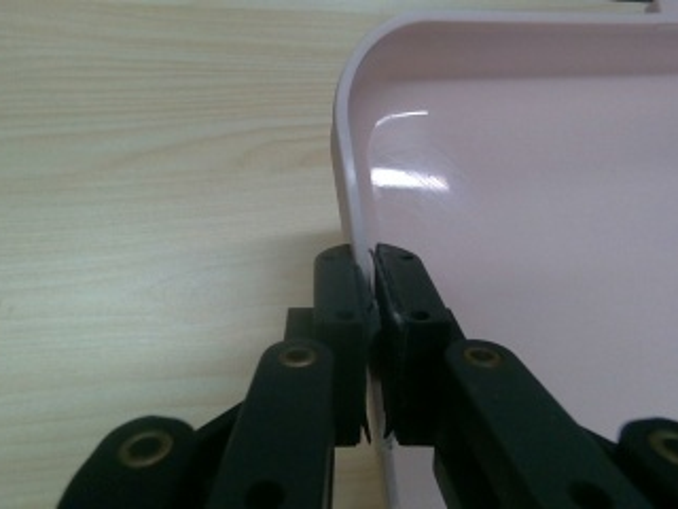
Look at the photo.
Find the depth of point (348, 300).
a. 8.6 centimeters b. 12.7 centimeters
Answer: a. 8.6 centimeters
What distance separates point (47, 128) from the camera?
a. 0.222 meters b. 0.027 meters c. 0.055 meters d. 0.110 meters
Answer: a. 0.222 meters
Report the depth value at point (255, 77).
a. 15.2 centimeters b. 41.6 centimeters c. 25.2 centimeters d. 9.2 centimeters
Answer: c. 25.2 centimeters
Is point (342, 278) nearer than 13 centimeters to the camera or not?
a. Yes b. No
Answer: a. Yes
